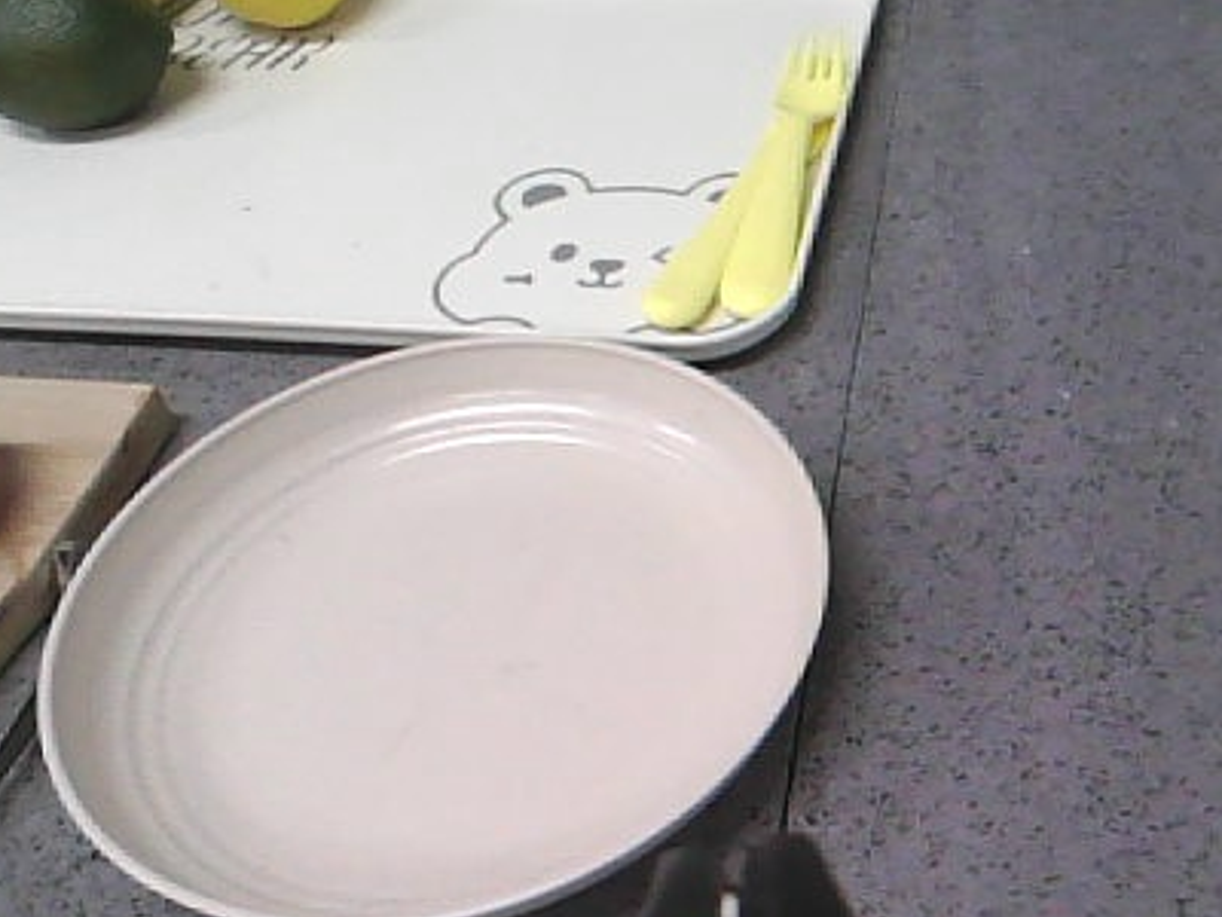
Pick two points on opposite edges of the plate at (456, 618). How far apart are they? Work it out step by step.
Physical size ≈ 19.0 cm
Edge pixels: (62, 793), (807, 483)
Size in pixels = √((807 - 62)² + (793 - 483)²) = 807 px
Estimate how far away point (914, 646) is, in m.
0.38
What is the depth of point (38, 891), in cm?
35.7
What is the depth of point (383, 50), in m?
0.64
